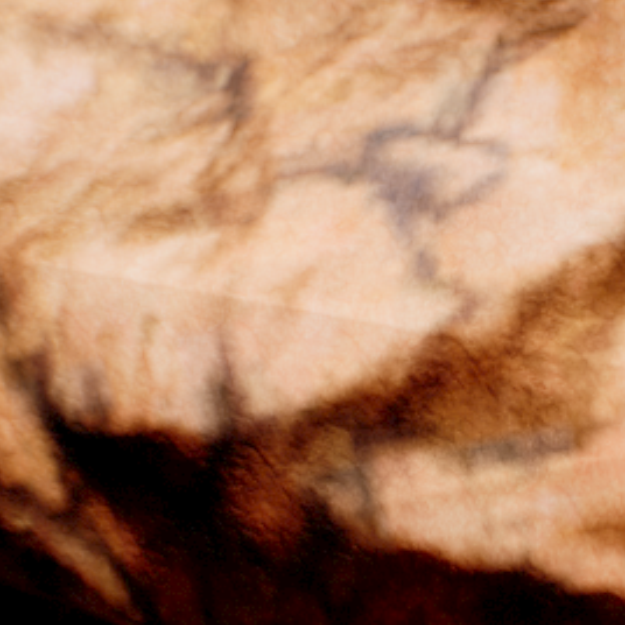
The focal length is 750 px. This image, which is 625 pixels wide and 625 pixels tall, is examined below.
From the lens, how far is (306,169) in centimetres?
290

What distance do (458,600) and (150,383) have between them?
1304 mm

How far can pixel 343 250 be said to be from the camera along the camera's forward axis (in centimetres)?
257

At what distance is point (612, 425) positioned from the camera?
6.55ft

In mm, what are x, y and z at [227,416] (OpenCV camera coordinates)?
(-272, 369, 2636)

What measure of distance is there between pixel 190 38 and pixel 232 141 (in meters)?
0.60

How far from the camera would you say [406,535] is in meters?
2.35

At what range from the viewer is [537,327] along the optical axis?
7.00 feet

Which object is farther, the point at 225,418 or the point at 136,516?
the point at 136,516

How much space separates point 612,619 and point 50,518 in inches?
85.2

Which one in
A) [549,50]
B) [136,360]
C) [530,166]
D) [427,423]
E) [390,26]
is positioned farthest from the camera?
[390,26]

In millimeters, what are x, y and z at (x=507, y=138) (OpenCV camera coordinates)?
(698, -590, 2721)

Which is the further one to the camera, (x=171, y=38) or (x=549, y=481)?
(x=171, y=38)

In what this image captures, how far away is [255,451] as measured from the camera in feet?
8.50

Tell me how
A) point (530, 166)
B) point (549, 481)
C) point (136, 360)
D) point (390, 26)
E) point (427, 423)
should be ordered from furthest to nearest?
1. point (390, 26)
2. point (136, 360)
3. point (530, 166)
4. point (427, 423)
5. point (549, 481)

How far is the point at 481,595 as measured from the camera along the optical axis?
2.27 metres

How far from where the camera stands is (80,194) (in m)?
3.14

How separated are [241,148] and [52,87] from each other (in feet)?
2.81

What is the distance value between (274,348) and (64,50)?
5.47 feet

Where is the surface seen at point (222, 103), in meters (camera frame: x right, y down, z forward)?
(-0.30, -0.76, 3.30)

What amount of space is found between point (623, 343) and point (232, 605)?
1.71 meters

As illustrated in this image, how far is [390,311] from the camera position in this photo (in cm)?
234

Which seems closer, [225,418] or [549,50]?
[225,418]
